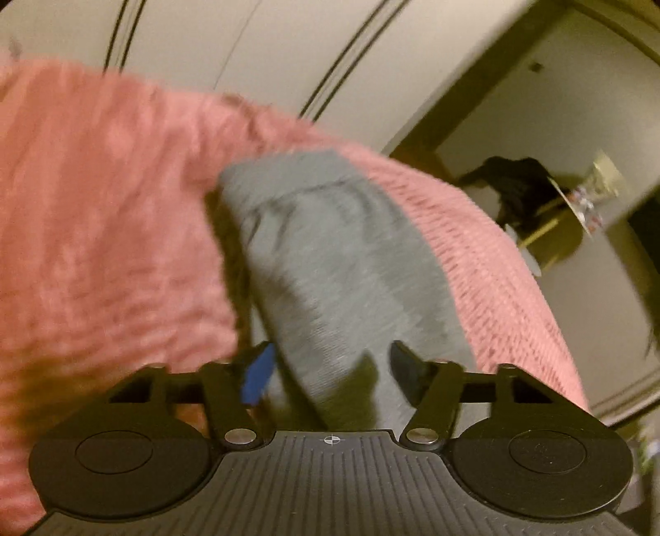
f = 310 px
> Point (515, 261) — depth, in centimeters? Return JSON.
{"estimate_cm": 61}
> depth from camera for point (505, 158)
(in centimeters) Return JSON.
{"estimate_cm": 198}
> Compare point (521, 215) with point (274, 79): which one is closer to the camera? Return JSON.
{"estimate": "point (274, 79)"}
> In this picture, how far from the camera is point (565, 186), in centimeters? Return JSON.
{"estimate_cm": 162}
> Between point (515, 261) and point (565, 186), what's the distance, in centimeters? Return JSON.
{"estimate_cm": 169}
